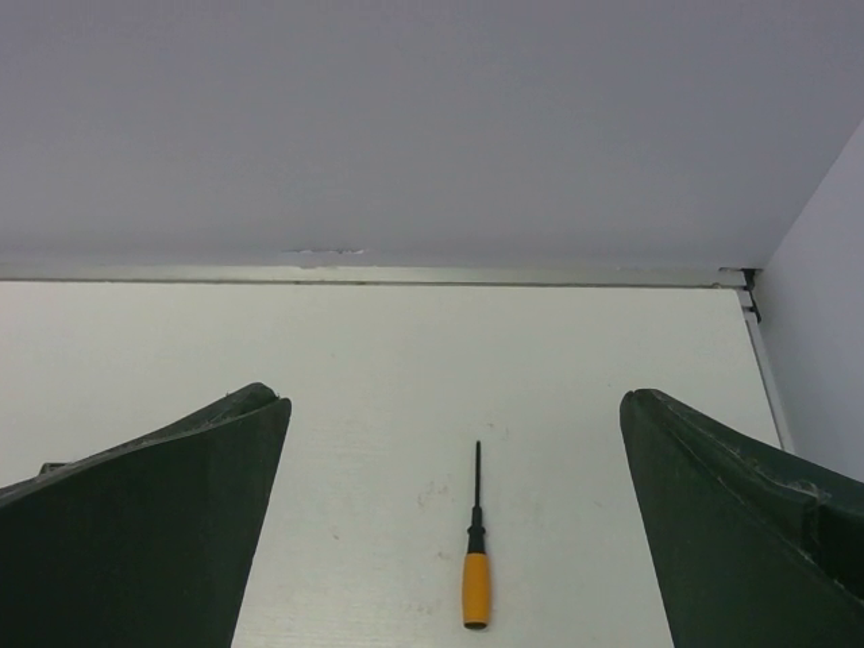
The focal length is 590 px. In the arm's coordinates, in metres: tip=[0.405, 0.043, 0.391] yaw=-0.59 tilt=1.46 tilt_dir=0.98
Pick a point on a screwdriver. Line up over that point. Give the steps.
Screwdriver: pixel (477, 570)
Where the gripper would land: (466, 608)
Gap right in the image ≈ 0.009 m
Gap up in the image ≈ 0.029 m
Image right, in the arm's axes = (cos(yaw), sin(yaw)) = (cos(-0.59), sin(-0.59)) = (0.831, -0.556)
Image up, in the arm's axes = (-sin(yaw), cos(yaw)) = (0.556, 0.831)
Move = gap right × image right + gap up × image up = 0.009 × (0.831, -0.556) + 0.029 × (0.556, 0.831) = (0.024, 0.019) m
Target = tip + move = (0.405, 0.043) + (0.024, 0.019) = (0.429, 0.062) m
Length of the move = √(0.024² + 0.019²) = 0.031 m
Lined up before moving (within 0.02 m)? 0.031 ≥ 0.02, so no
